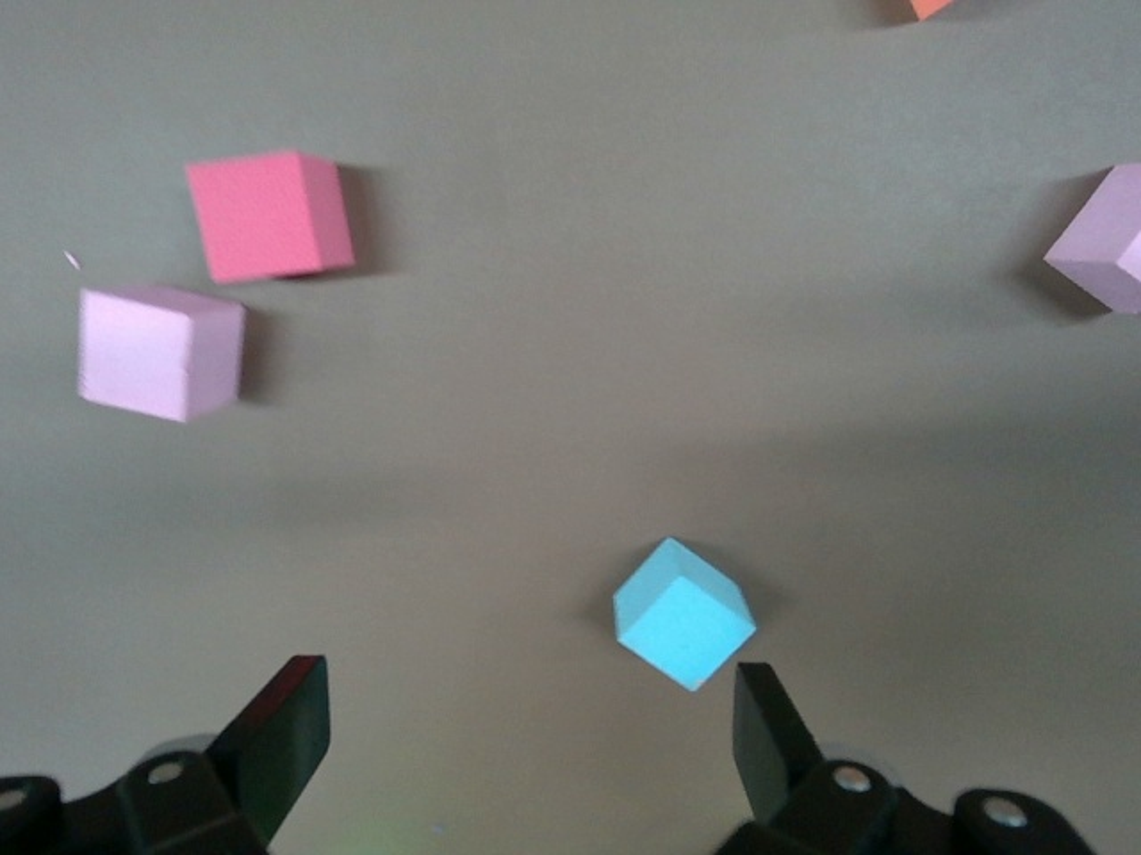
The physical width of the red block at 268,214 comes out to 8.0 cm.
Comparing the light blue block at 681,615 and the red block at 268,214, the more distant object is the light blue block.
